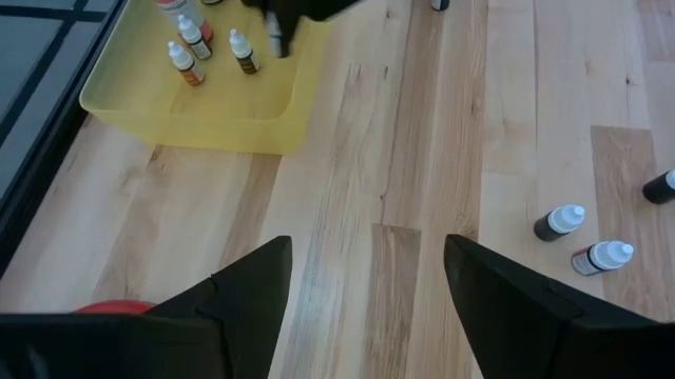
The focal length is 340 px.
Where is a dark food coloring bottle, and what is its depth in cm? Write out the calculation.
Position in the image: (243, 51)
Opposite edges: (231, 29), (255, 73)
Size in pixels = sqrt((255 - 231)**2 + (73 - 29)**2) = 50 px
Physical size ~ 4.6 cm
Distance from the camera = focal length * physical size / size in pixels = 340 * 4.6 / 50 = 31.3 cm
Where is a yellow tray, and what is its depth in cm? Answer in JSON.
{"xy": [272, 101], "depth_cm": 33.7}
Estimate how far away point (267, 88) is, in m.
0.34
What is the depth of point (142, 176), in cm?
32.2
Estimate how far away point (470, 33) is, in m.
0.34
